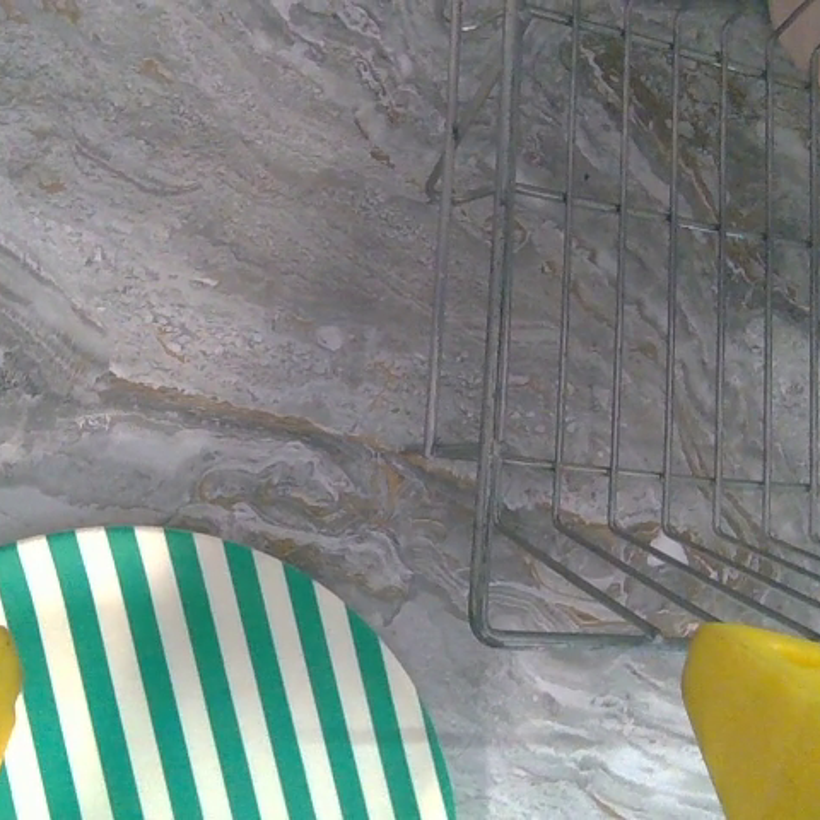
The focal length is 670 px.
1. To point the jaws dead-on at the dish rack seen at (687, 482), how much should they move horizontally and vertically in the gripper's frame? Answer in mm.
155 mm right, then 90 mm down
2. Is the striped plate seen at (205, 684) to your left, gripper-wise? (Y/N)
Y
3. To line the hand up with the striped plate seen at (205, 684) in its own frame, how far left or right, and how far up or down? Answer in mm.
52 mm left, then 123 mm down
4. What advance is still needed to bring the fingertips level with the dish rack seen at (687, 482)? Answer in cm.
19.5 cm
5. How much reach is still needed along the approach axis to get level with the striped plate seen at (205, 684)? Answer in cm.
10.7 cm
